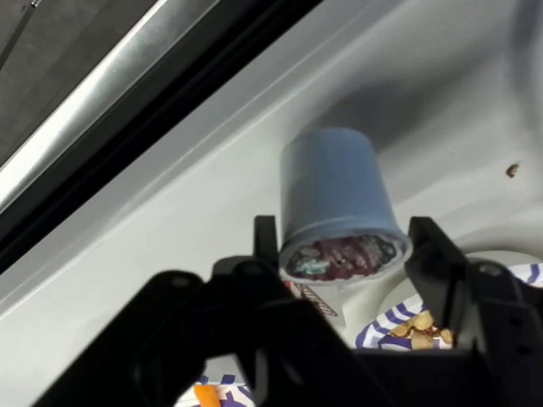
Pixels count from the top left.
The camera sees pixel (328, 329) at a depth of 9.5 centimetres.
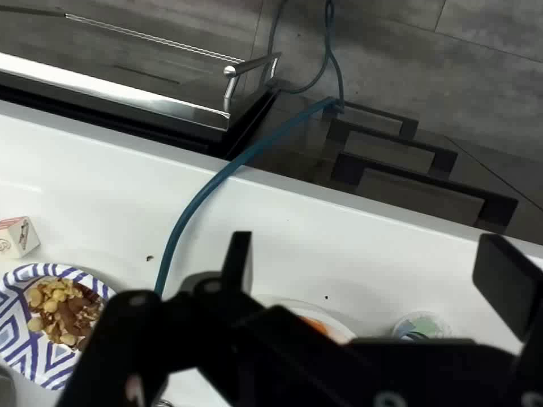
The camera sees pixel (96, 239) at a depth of 40.2 centimetres.
